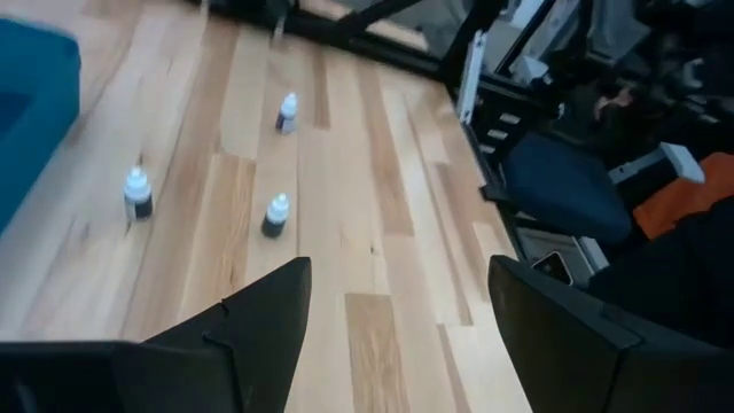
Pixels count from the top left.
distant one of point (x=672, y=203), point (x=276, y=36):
point (x=672, y=203)
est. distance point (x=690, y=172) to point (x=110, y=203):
1553 millimetres
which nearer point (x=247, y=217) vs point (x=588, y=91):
point (x=247, y=217)
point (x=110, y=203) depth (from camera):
306 millimetres
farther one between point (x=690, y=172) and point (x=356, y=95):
point (x=690, y=172)
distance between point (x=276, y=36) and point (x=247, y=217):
361 millimetres
